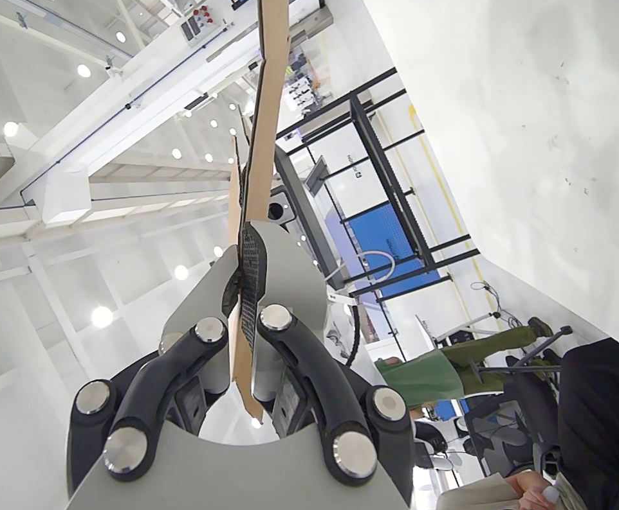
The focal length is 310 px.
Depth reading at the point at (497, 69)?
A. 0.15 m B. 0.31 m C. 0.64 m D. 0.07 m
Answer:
B.
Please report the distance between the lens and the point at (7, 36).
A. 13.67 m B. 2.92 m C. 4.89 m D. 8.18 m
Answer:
B.
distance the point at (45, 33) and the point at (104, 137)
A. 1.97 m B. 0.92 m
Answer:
A.
